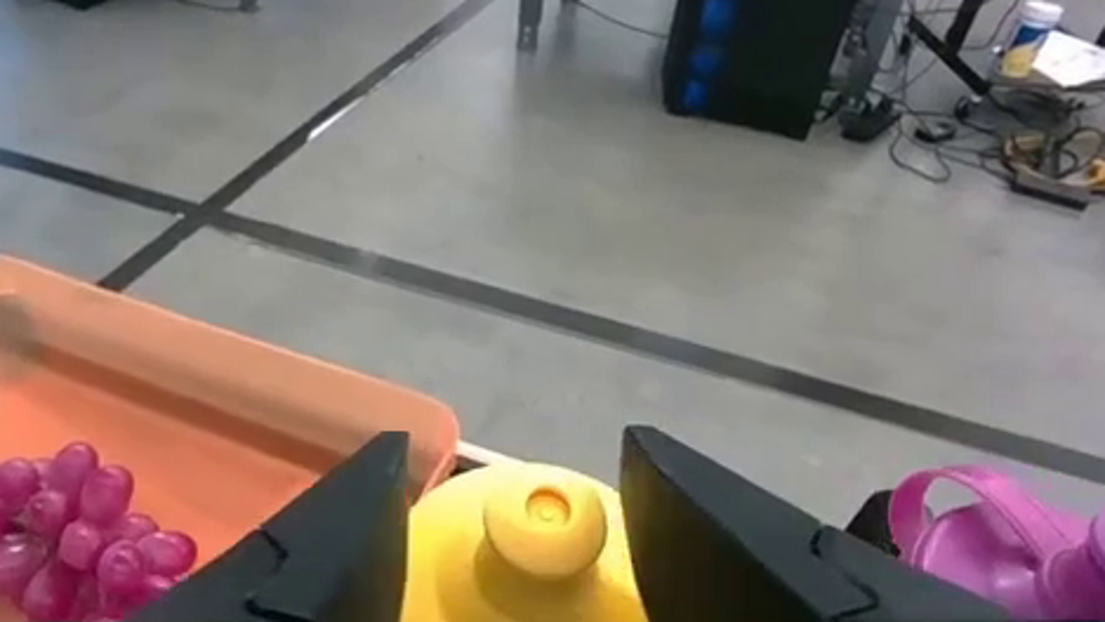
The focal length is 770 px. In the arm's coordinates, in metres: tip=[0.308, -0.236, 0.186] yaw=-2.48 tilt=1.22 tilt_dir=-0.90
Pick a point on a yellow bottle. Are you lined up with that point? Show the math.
Yellow bottle: pixel (531, 606)
Where the gripper would land if lowered vertically: (533, 470)
Error right in the image ≈ -0.001 m
Error up in the image ≈ -0.018 m
Image right, in the arm's axes = (cos(yaw), sin(yaw)) = (cos(-2.48), sin(-2.48)) = (-0.789, -0.614)
Image up, in the arm's axes = (-sin(yaw), cos(yaw)) = (0.614, -0.789)
Move = error right × image right + error up × image up = -0.001 × (-0.789, -0.614) + (-0.018) × (0.614, -0.789) = (-0.010, 0.015) m
Target = tip + move = (0.308, -0.236) + (-0.010, 0.015) = (0.298, -0.221) m
Length of the move = √((-0.010)² + 0.015²) = 0.018 m
Lined up (within 0.02 m)? 0.018 < 0.02, so yes
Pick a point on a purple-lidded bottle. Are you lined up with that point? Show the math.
Purple-lidded bottle: pixel (1101, 559)
Where the gripper would land if lowered vertically: (533, 470)
Error right in the image ≈ 0.080 m
Error up in the image ≈ -0.009 m
Image right, in the arm's axes = (cos(yaw), sin(yaw)) = (cos(-2.48), sin(-2.48)) = (-0.789, -0.614)
Image up, in the arm's axes = (-sin(yaw), cos(yaw)) = (0.614, -0.789)
Move = error right × image right + error up × image up = 0.080 × (-0.789, -0.614) + (-0.009) × (0.614, -0.789) = (-0.069, -0.042) m
Target = tip + move = (0.308, -0.236) + (-0.069, -0.042) = (0.239, -0.278) m
Length of the move = √((-0.069)² + (-0.042)²) = 0.081 m
Lined up (within 0.02 m)? 0.081 ≥ 0.02, so no
